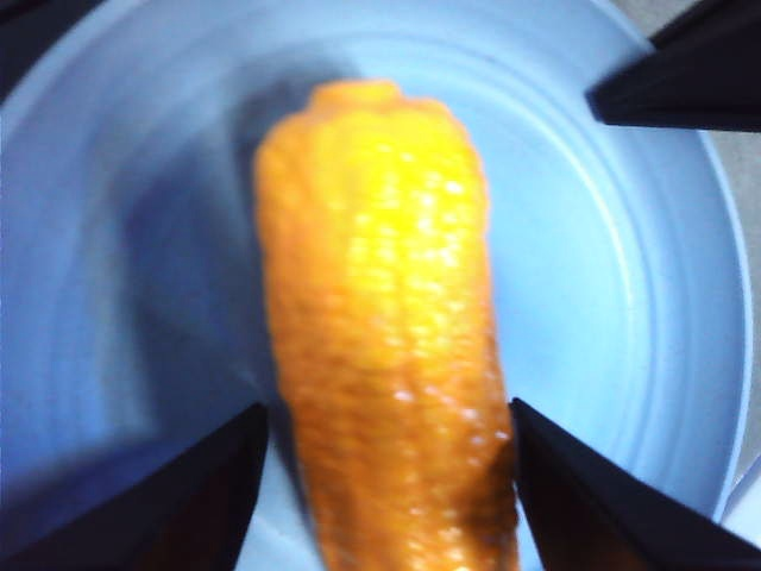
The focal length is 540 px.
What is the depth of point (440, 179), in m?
0.10
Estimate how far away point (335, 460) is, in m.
0.11
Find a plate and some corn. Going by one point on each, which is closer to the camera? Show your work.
Plate: at (136, 350), depth ≈ 11.8 cm
Corn: at (371, 187), depth ≈ 9.6 cm
Comparison: 9.6 < 11.8
Closer to the camera: corn
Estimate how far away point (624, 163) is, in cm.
17.4
